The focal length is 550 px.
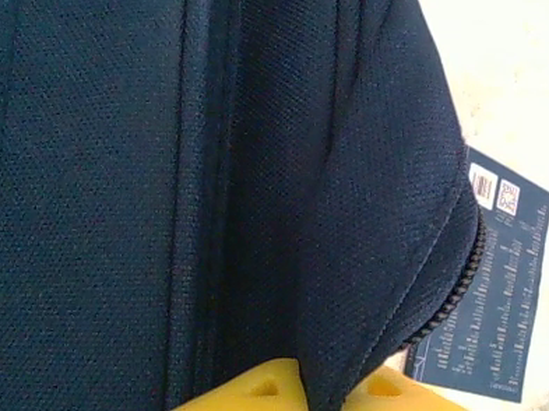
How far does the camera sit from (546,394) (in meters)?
0.489

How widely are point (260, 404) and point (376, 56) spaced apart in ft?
0.202

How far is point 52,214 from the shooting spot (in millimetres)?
101

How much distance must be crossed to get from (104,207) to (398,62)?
2.31 inches

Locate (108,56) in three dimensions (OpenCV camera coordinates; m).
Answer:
(-0.031, -0.028, 0.106)

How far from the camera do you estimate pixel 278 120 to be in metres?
0.104

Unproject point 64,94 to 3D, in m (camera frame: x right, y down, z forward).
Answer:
(-0.039, -0.021, 0.105)

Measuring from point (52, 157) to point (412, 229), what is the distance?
66 mm

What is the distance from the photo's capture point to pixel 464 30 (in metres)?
0.435

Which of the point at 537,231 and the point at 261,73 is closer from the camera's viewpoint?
the point at 261,73

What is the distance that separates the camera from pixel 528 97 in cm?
48.0

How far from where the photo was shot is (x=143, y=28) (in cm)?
10.7

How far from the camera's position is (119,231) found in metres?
0.101

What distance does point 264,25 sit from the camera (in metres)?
0.108

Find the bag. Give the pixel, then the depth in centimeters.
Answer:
(362,188), 8.5 centimeters

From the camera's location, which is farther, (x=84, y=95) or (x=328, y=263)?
(x=84, y=95)

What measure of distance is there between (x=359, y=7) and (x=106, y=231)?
63 millimetres

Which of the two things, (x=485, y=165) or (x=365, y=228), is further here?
(x=485, y=165)
